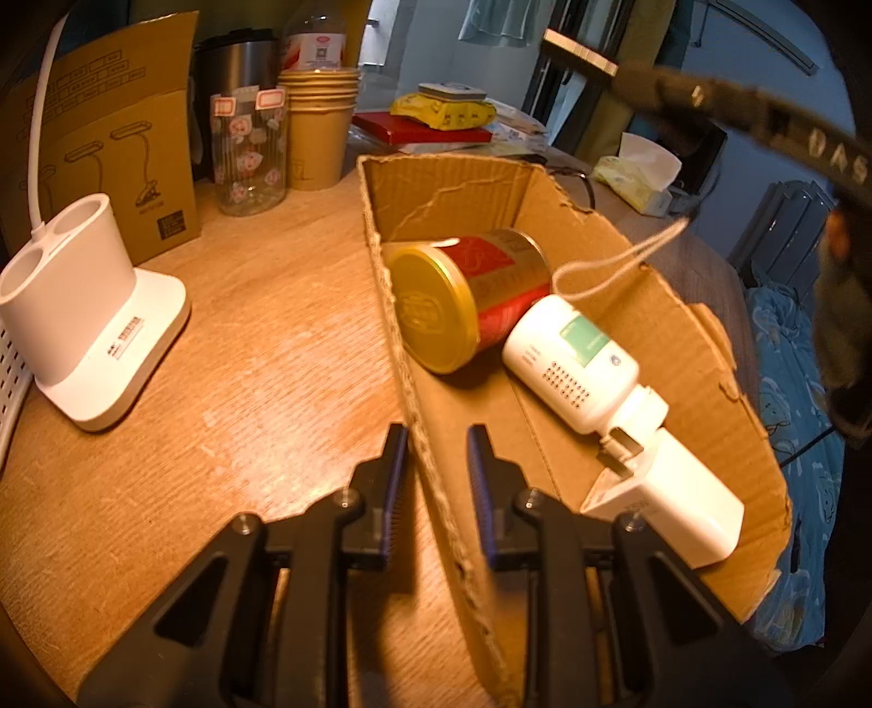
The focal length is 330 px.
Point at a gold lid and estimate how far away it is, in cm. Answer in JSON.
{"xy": [437, 316], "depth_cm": 12.8}
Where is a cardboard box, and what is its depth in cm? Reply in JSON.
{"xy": [446, 195], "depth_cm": 20.5}
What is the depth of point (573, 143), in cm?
93.6
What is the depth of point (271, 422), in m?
0.128
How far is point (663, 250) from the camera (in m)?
0.352
